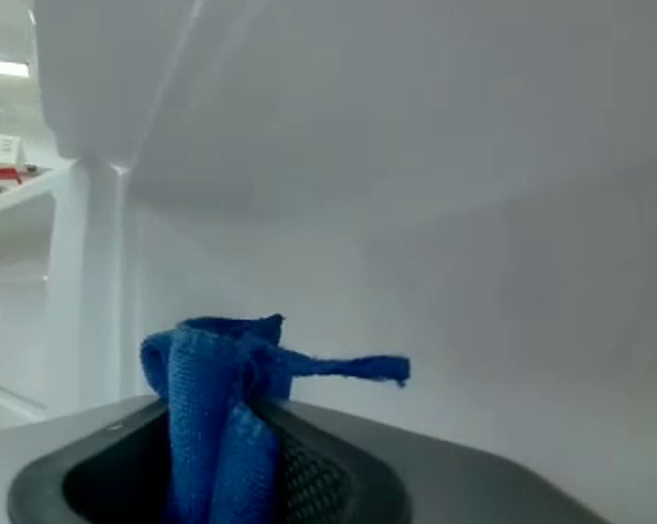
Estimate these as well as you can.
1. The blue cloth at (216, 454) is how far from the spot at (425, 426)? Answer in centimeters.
14.4 cm
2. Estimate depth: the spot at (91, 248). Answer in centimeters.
11.0 cm
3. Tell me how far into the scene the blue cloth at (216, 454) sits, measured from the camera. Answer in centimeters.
7.7 cm
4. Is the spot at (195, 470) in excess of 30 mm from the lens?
yes
